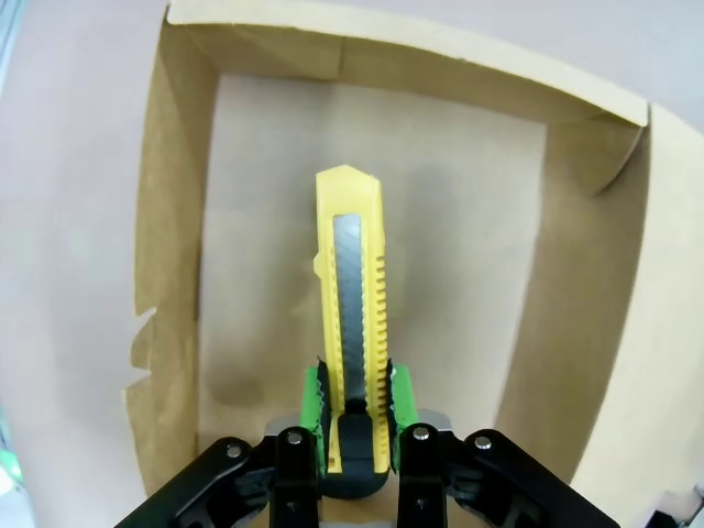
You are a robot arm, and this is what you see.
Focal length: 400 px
1. which is deeper point <307, 25> or the box wall at <176, 220>
The box wall at <176, 220> sits farther back.
2. which is deeper point <99, 363> or point <334, 399>
Point <99, 363> sits farther back.
3. which is deeper point <76, 201> or point <362, 404>
Point <76, 201> sits farther back.
4. What depth does the camera see point <136, 99> at?
18.3 centimeters or so.
5. At what distance from the camera does point <569, 160> appear?
The camera is 18.1 centimeters from point <569, 160>.
6. Distance from point <136, 99> to the box wall at <176, 220>?
Around 9.1 centimeters, point to point.
7. Compute the norm of the vector from point <307, 25> to point <76, 201>.
Roughly 17.0 centimeters in a straight line.
